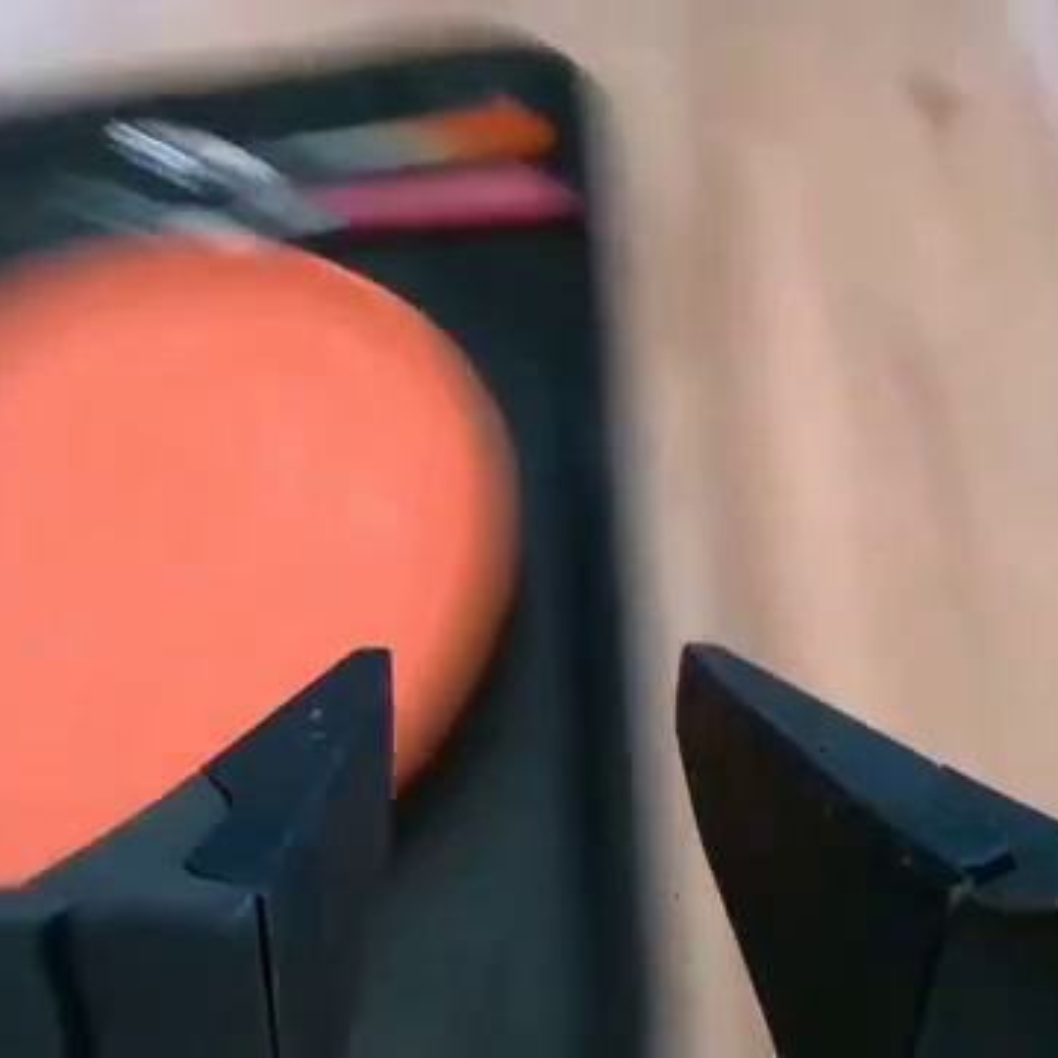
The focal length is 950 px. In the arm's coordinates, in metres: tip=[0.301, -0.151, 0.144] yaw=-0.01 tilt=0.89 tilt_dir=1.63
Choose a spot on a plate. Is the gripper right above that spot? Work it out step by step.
Plate: at (63, 545)
Where the gripper would land: (549, 923)
Offset right in the image ≈ -0.155 m
Offset up in the image ≈ 0.122 m
Image right, in the arm's axes = (cos(yaw), sin(yaw)) = (cos(-0.01), sin(-0.01)) = (1.000, -0.010)
Image up, in the arm's axes = (-sin(yaw), cos(yaw)) = (0.010, 1.000)
Move = offset right · image right + offset up · image up = -0.155 · (1.000, -0.010) + 0.122 · (0.010, 1.000) = (-0.154, 0.124) m
Goal = tip + move = (0.301, -0.151) + (-0.154, 0.124) = (0.147, -0.027) m
Distance to move = √((-0.154)² + 0.124²) = 0.198 m
Lined up (within 0.02 m)? 0.198 ≥ 0.02, so no
